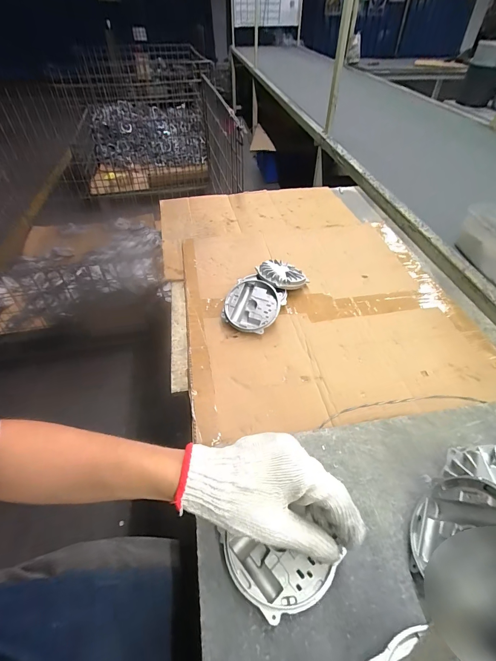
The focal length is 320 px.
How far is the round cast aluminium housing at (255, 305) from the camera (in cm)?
63.5
